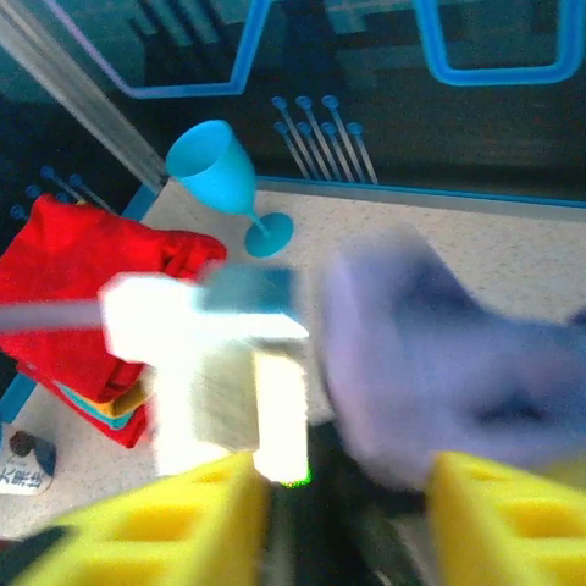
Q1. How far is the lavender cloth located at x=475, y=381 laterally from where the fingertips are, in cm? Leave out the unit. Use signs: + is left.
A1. -3.9

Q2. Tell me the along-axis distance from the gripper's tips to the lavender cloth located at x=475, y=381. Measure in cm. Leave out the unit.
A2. 5.0

